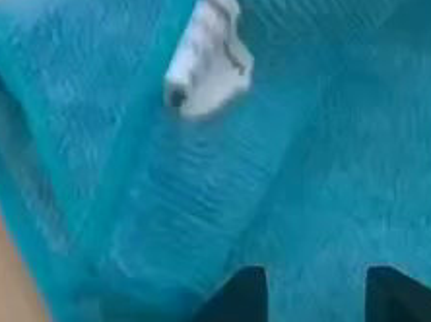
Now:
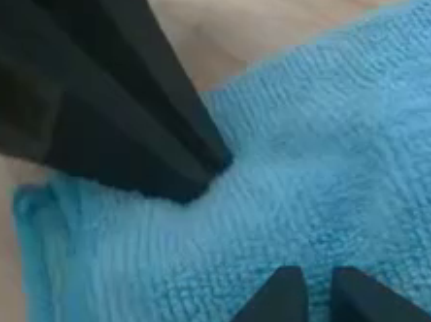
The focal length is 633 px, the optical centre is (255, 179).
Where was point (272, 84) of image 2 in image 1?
hidden
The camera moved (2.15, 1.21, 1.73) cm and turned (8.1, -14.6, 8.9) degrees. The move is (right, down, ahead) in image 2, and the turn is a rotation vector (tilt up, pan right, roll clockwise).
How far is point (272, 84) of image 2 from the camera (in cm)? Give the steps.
Same point in image 1: hidden, so can't triangulate
Estimated depth ≈ 16.2 cm
